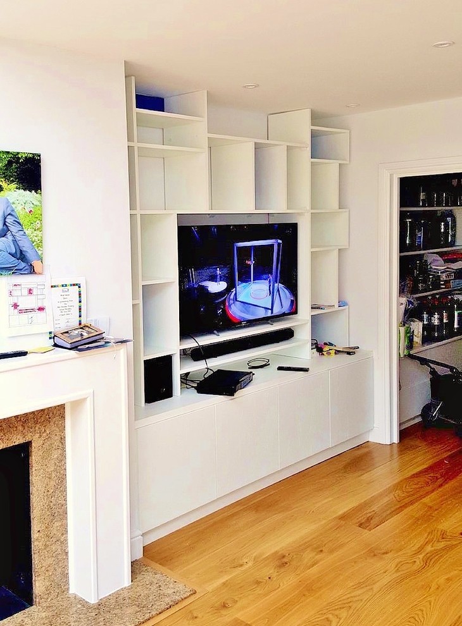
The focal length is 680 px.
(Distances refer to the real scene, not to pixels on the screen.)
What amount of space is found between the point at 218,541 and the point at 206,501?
269 mm

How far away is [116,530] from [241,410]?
1104mm

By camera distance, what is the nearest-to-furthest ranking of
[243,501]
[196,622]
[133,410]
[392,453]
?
[196,622], [133,410], [243,501], [392,453]

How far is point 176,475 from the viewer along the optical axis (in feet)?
11.6

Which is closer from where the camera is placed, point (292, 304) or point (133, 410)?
point (133, 410)

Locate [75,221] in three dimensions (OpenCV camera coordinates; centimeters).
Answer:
(-68, -40, 299)

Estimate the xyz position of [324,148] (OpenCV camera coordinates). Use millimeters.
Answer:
(680, -1192, 4910)

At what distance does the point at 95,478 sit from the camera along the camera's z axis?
292 cm

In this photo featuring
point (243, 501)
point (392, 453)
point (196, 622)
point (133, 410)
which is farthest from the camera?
point (392, 453)

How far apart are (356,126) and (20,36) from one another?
2.72 metres

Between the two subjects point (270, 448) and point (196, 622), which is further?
point (270, 448)

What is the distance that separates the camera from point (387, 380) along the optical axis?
192 inches

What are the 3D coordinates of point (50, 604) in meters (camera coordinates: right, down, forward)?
(-0.78, 1.26, 2.92)

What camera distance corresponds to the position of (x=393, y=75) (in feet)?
11.7

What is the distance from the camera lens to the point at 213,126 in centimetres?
427

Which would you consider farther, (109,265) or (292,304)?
(292,304)

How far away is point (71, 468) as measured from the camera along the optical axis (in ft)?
9.71

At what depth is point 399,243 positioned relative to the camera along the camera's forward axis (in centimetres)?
482

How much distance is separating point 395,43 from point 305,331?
85.4 inches

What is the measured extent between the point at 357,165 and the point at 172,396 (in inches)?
86.7

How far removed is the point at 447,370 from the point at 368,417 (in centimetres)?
119

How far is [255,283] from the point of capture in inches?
171

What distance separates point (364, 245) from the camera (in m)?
4.85
